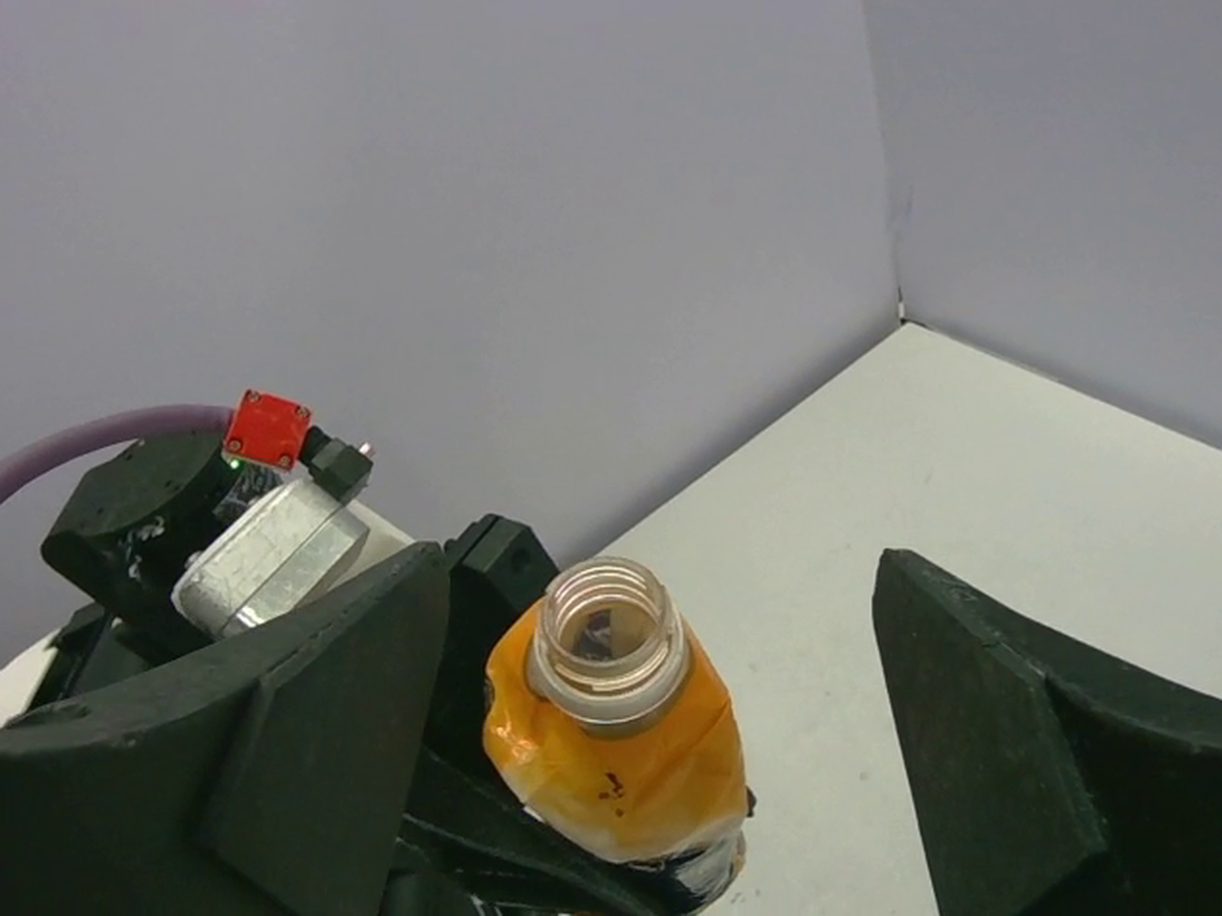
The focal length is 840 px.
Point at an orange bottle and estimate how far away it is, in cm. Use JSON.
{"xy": [611, 728], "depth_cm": 16.8}
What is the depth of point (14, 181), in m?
0.478
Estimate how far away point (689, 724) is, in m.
0.172
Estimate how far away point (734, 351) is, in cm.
89.0
